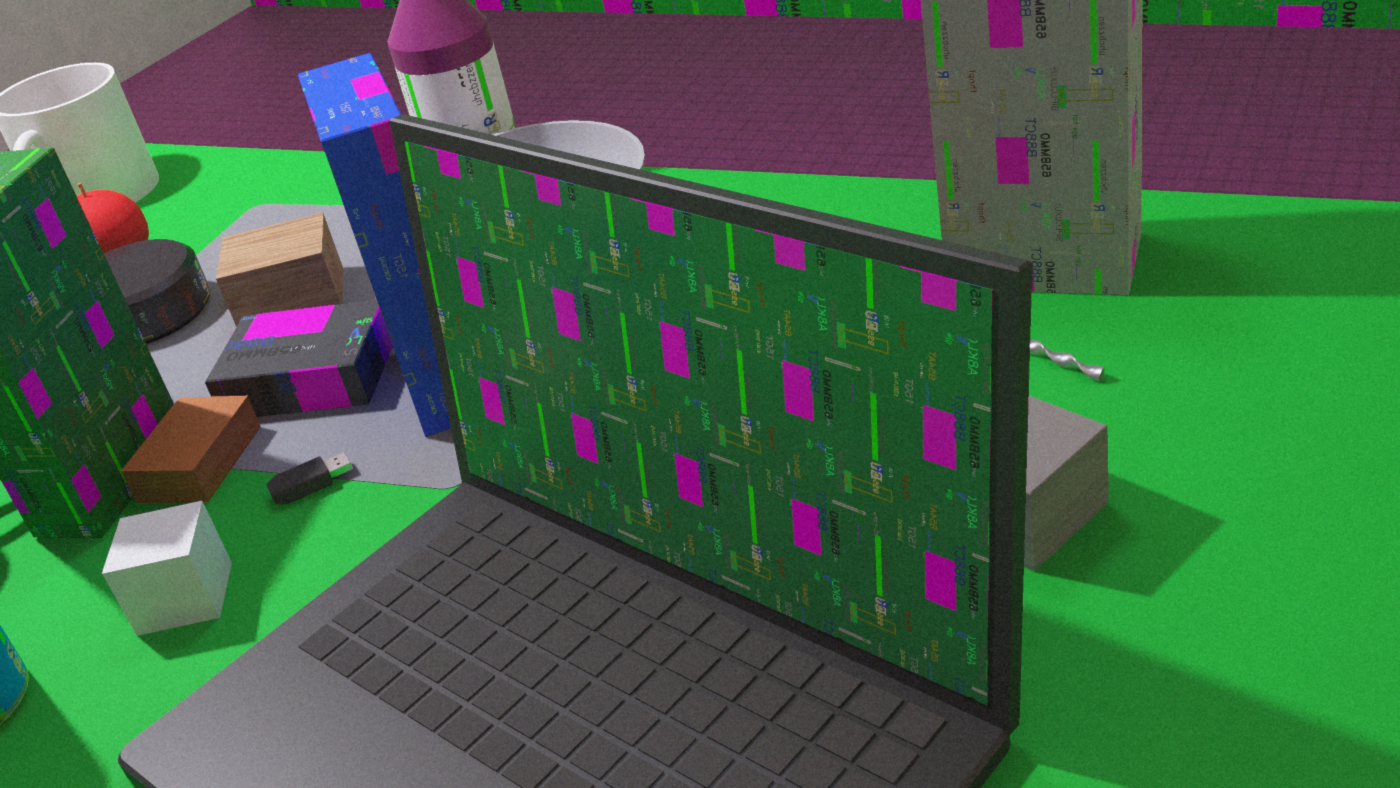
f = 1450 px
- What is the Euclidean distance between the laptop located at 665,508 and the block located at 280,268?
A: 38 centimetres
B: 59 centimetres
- A
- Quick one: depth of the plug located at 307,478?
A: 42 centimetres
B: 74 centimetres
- B
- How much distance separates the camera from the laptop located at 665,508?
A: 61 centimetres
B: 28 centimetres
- A
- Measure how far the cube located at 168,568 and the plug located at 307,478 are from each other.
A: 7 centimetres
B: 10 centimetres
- B
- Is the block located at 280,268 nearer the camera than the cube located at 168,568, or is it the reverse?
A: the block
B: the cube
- B
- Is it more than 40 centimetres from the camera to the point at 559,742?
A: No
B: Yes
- B
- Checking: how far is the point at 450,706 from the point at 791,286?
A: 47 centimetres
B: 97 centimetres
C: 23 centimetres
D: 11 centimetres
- C
